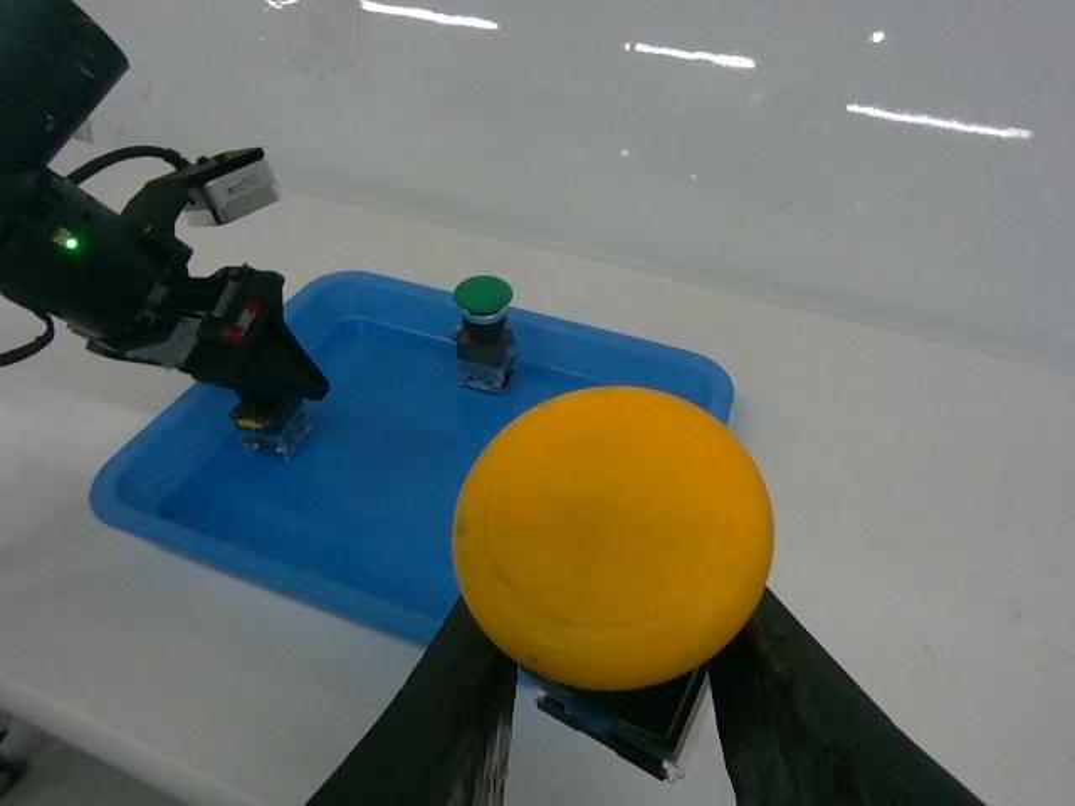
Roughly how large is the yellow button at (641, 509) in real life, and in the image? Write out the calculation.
Actual span ≈ 3.6 cm
Endpoints: (502, 649), (725, 426)
Apparent span = √((725 - 502)² + (649 - 426)²) = 315 px
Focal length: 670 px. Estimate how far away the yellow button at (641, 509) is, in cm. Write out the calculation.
Distance from the camera = focal length × actual span / apparent span = 670 × 3.6 / 315 = 7.7 cm
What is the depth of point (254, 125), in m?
0.69
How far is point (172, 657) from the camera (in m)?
0.32
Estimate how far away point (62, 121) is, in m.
0.26
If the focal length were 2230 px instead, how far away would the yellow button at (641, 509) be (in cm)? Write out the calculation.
Distance from the camera = focal length × actual span / apparent span = 2230 × 3.6 / 315 = 25.5 cm
